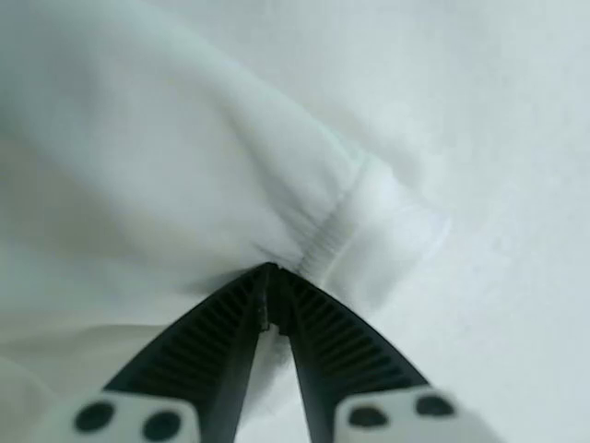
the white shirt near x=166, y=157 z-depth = 11.6 cm
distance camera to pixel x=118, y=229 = 12.2 cm
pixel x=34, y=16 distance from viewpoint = 10.0 cm
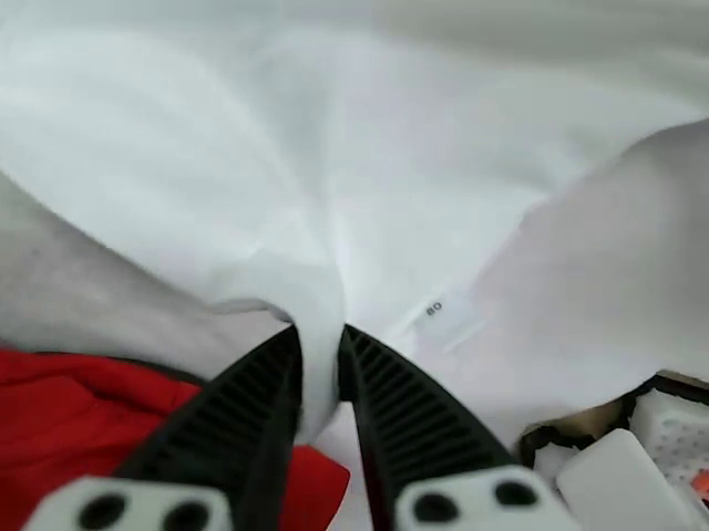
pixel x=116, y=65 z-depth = 14.5 cm
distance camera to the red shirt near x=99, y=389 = 16.7 cm
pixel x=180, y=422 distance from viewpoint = 9.2 cm
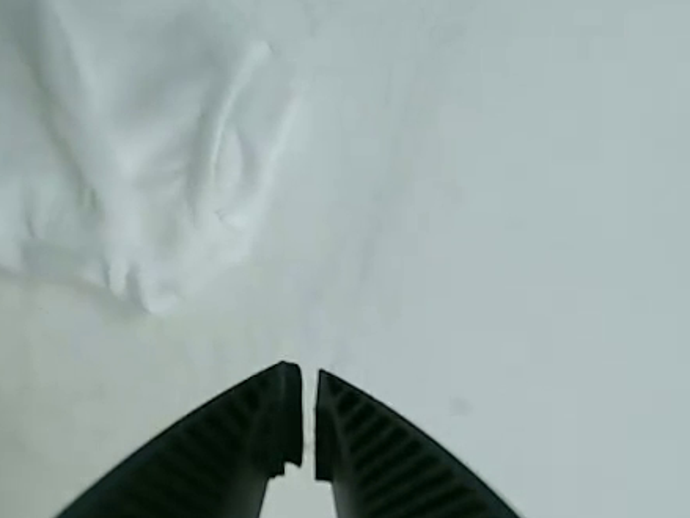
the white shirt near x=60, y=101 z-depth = 23.5 cm
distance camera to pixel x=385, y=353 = 26.2 cm
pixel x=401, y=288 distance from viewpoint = 26.0 cm
